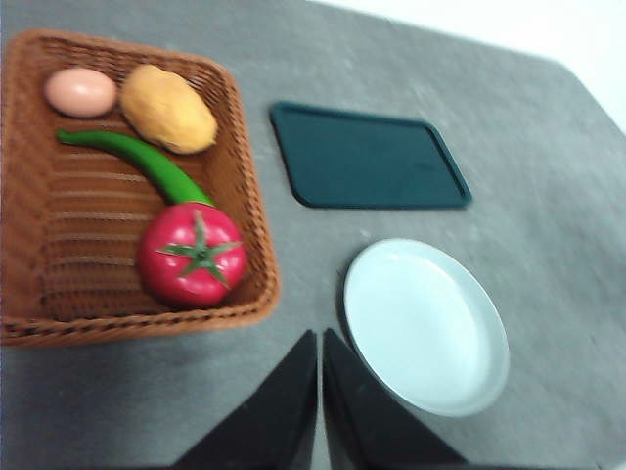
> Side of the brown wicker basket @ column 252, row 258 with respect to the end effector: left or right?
Left.
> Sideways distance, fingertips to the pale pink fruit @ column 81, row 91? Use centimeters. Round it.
Left by 21 cm.
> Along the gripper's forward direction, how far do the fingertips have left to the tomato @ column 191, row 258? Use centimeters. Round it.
18 cm.
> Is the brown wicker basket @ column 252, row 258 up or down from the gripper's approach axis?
Down.
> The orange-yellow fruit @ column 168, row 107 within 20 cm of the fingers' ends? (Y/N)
N.
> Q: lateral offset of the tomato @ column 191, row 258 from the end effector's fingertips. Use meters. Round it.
Left by 0.09 m.
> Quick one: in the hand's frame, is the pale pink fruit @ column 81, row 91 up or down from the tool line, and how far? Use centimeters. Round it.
Up by 5 cm.
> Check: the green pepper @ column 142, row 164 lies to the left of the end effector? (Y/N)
Y.
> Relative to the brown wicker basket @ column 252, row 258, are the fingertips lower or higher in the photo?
Lower.
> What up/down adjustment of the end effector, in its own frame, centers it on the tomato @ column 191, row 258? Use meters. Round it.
Down by 0.05 m.
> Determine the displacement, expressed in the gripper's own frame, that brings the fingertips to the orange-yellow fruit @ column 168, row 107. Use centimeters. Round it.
Left by 14 cm, up by 4 cm and forward by 31 cm.
